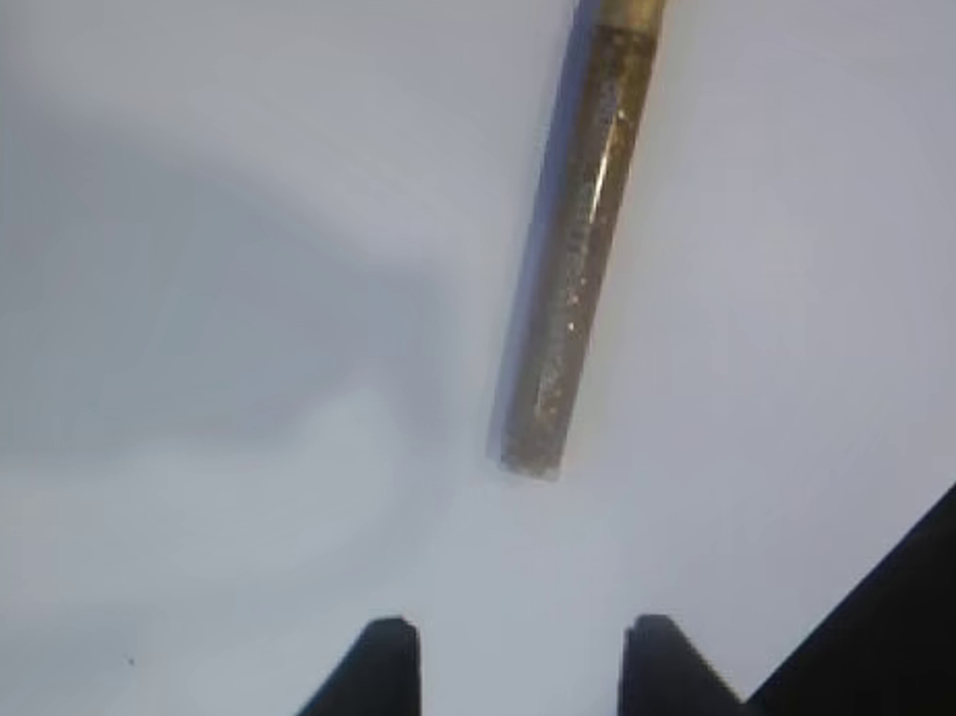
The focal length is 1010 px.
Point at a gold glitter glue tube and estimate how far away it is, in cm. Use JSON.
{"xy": [628, 30], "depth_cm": 19.9}
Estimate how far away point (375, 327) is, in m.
0.22
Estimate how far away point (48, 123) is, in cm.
20.6
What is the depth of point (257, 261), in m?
0.22
